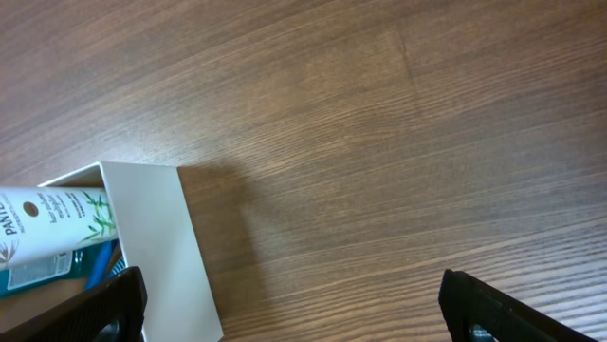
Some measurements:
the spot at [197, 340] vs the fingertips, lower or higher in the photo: Lower.
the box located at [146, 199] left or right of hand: Left.
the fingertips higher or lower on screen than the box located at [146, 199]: Lower.
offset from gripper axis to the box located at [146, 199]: 13.8 cm to the left and 6.6 cm down.
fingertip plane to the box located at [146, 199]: 16.4 cm.
